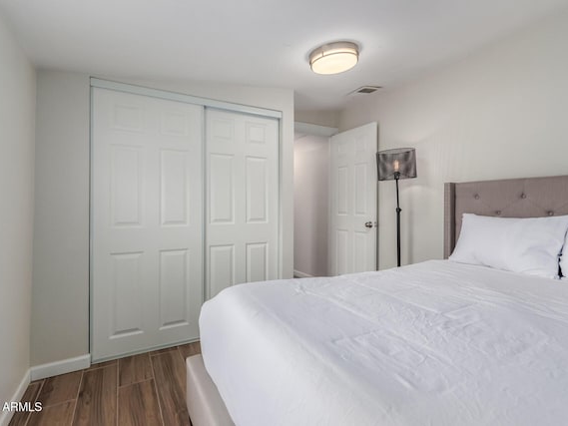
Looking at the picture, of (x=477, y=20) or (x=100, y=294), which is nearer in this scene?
(x=477, y=20)

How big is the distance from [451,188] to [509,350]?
1840 mm

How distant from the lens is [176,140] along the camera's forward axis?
251 centimetres

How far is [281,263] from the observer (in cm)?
298

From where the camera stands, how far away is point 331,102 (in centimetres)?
333

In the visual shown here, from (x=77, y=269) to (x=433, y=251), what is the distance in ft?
9.42

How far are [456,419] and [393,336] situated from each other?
14.2 inches

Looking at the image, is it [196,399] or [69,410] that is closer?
[196,399]

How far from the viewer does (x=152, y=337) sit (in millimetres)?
2445

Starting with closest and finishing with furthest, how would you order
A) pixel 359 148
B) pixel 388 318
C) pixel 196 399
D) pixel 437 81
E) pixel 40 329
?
pixel 388 318 → pixel 196 399 → pixel 40 329 → pixel 437 81 → pixel 359 148

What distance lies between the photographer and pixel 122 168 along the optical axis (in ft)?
7.65

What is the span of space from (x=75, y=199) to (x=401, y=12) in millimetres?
2466

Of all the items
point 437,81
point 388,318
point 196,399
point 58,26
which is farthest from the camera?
point 437,81

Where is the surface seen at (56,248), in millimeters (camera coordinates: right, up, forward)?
(-1592, -252, 2123)

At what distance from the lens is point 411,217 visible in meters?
2.83

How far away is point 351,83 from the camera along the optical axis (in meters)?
2.76

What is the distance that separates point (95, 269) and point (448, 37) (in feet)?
9.91

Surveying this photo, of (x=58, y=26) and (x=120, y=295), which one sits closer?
(x=58, y=26)

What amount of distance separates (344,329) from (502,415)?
0.47 meters

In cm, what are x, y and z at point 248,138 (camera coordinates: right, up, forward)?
(-34, 71, 282)

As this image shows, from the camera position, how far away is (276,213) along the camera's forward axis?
2958 mm

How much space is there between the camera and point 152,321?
8.03ft

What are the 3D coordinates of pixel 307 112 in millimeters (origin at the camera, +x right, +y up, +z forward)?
(302, 1253, 3693)
